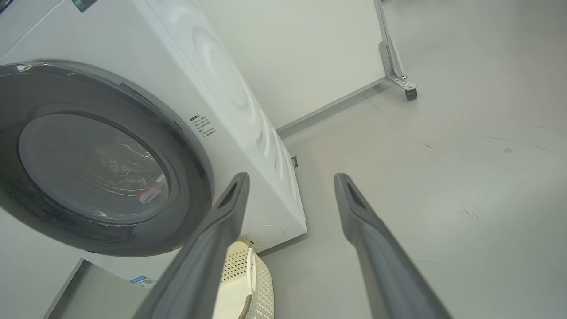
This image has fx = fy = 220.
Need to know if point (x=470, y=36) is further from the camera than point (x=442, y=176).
Yes
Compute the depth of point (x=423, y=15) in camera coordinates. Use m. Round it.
1.49 meters
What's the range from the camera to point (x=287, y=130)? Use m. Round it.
1.19 meters
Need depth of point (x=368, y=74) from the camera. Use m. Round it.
0.97 meters
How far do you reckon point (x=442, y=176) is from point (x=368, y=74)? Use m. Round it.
0.58 meters
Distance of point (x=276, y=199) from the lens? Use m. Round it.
0.53 meters
